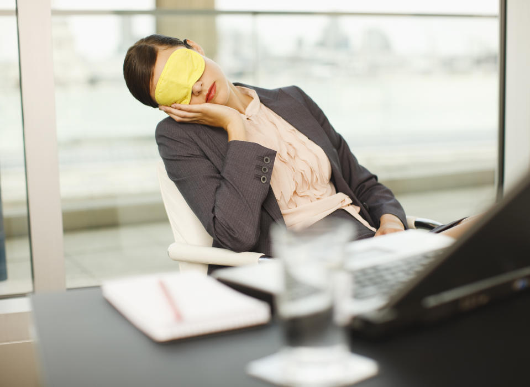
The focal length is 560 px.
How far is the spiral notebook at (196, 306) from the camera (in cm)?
74.9
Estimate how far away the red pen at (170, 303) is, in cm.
77.0
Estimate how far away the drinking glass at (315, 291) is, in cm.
57.8
